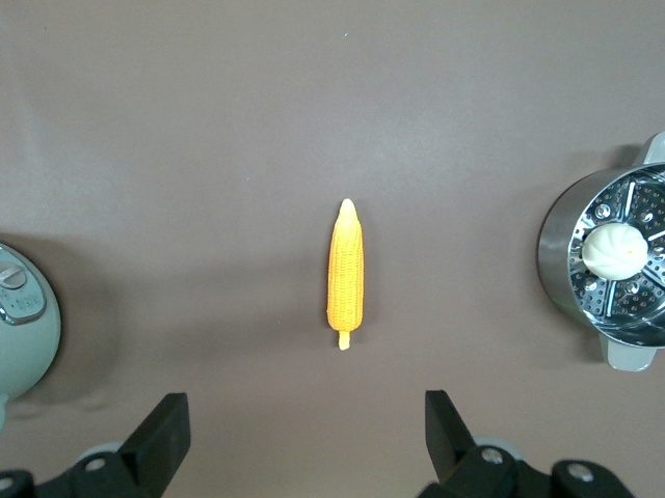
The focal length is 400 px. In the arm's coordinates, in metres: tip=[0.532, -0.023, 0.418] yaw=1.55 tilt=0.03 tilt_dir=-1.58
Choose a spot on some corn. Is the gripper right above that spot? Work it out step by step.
Corn: at (345, 267)
Going straight down, the gripper lands at: (332, 261)
Offset right in the image ≈ 0.018 m
Offset up in the image ≈ -0.008 m
Image right, in the arm's axes = (cos(yaw), sin(yaw)) = (cos(1.55), sin(1.55)) = (0.021, 1.000)
Image up, in the arm's axes = (-sin(yaw), cos(yaw)) = (-1.000, 0.021)
Move = offset right × image right + offset up × image up = 0.018 × (0.021, 1.000) + (-0.008) × (-1.000, 0.021) = (0.008, 0.018) m
Goal = tip + move = (0.532, -0.023) + (0.008, 0.018) = (0.540, -0.005) m
Distance to move = √(0.008² + 0.018²) = 0.01970 m
Lined up (within 0.02 m)? 0.01970 < 0.02, so yes
